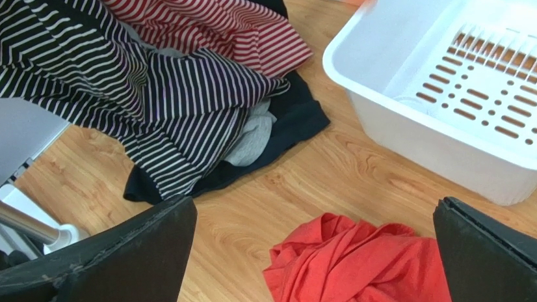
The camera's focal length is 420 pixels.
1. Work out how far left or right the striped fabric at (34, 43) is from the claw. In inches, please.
11.4 inches to the left
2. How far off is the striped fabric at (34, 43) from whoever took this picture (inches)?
approximately 16.9 inches
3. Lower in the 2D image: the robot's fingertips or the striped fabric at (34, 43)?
the robot's fingertips
